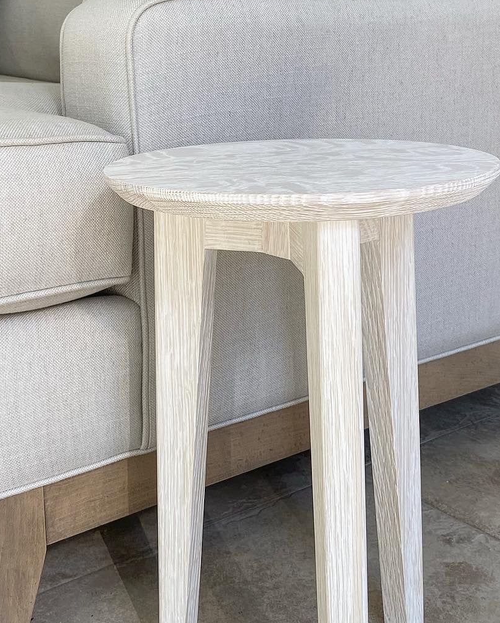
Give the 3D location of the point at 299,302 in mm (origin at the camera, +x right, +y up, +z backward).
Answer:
(54, 10, -1067)

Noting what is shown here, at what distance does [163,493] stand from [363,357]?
22 cm

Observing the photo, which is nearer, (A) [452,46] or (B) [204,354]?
(B) [204,354]

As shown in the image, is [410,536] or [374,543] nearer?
[410,536]

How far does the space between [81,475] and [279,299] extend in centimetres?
27

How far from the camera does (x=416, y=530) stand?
92 cm

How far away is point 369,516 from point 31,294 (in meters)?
0.59

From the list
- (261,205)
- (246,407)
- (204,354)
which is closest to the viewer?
(261,205)

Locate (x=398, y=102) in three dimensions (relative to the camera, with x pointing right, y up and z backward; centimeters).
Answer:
(17, 24, -109)

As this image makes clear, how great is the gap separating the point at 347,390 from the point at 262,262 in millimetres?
328

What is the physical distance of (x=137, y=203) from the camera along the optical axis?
731mm

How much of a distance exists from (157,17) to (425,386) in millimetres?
605

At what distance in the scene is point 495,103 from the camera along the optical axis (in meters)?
1.20

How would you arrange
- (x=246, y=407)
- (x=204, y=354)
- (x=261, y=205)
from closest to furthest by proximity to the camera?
(x=261, y=205) → (x=204, y=354) → (x=246, y=407)

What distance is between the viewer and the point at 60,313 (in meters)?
0.92

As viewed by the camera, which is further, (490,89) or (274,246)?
(490,89)

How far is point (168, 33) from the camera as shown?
2.94 ft

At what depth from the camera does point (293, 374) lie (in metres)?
1.09

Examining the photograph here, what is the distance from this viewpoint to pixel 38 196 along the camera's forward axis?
2.80 feet

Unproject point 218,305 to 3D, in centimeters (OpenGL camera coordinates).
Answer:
(-3, 1, -99)

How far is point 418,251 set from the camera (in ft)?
3.83

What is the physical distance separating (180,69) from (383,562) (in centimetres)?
50

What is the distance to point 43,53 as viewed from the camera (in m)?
1.85
